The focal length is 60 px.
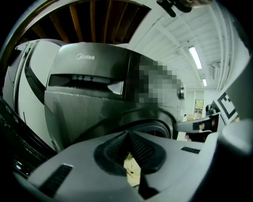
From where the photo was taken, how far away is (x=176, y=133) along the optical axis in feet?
0.785

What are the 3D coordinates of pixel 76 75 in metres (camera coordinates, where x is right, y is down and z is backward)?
(-0.100, -0.051, -0.091)

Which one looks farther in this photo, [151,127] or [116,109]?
[151,127]

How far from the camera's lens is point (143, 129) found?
0.152 meters

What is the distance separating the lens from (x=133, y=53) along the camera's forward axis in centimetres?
12.6

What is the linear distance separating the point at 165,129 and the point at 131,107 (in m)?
0.176

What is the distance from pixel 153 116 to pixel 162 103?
0.164 ft

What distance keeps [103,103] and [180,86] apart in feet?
1.032

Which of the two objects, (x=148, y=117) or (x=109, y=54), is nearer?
(x=109, y=54)

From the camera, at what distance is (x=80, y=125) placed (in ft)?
0.315

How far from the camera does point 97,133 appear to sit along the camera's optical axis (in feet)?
0.352

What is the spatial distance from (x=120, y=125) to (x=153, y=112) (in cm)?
9.8

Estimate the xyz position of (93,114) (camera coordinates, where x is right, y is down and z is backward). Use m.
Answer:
(-0.063, 0.025, -0.102)

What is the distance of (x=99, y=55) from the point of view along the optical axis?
100 millimetres

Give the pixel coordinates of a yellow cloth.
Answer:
(132, 171)

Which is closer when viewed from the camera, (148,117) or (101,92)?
(101,92)

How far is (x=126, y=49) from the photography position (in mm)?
119

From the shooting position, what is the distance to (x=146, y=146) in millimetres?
61
